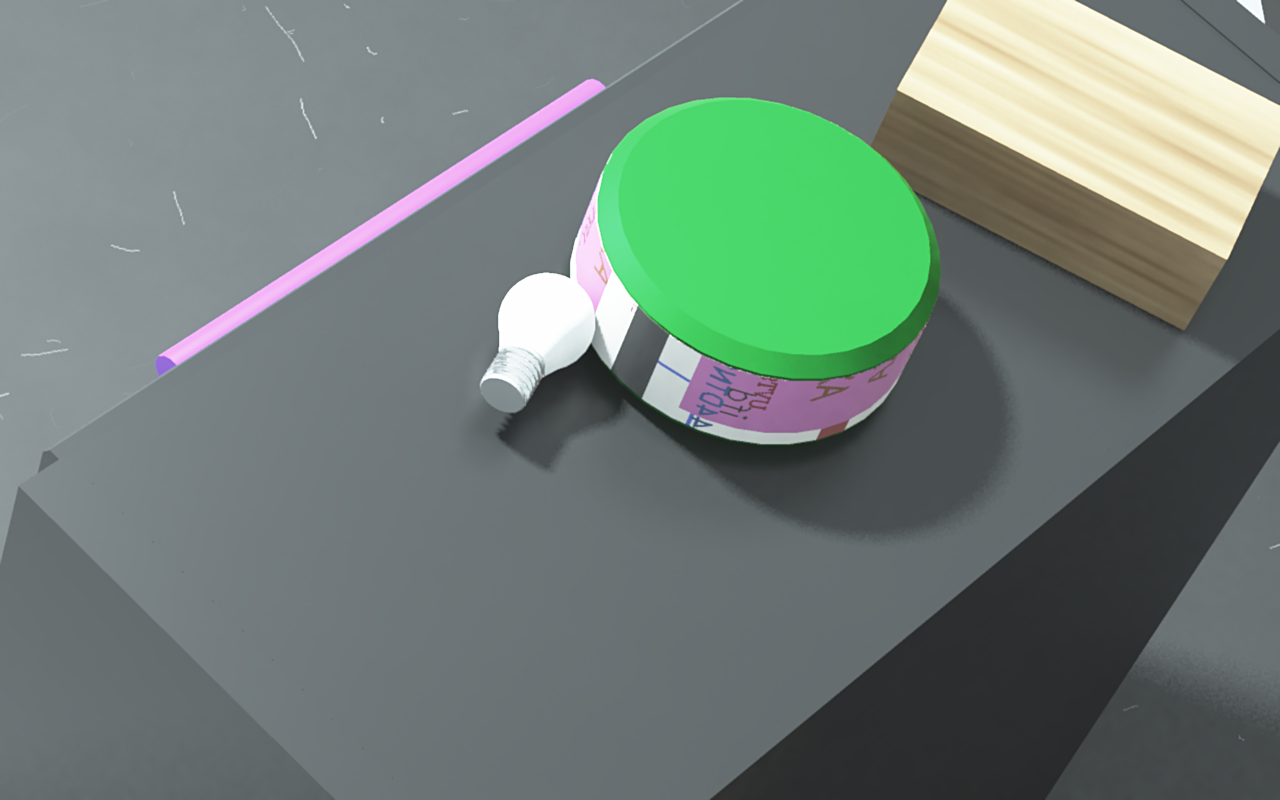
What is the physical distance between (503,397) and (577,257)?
0.158ft

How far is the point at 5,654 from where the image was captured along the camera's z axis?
91.9 centimetres

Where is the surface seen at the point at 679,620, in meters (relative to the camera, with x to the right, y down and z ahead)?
(0.009, 0.050, 0.901)

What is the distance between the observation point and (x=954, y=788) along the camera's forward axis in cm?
112.8

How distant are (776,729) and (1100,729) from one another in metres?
0.464

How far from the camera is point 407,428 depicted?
2.996 ft

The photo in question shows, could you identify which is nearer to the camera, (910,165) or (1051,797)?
(910,165)

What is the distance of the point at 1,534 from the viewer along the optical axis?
4.158ft

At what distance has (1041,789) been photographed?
4.157ft

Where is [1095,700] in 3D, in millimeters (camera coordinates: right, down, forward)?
(141, 93, 1219)

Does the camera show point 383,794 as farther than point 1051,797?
No

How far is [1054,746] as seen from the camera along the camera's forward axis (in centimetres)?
122.1

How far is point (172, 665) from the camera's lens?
34.16 inches

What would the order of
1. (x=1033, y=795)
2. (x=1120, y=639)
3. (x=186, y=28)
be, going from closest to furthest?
(x=1120, y=639), (x=1033, y=795), (x=186, y=28)

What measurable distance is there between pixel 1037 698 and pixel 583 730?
28.3 centimetres

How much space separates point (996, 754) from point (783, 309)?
267 mm

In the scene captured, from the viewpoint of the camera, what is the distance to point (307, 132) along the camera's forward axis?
4.600 feet

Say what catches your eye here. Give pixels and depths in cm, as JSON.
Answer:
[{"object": "bulb", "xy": [537, 337], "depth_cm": 91.5}]
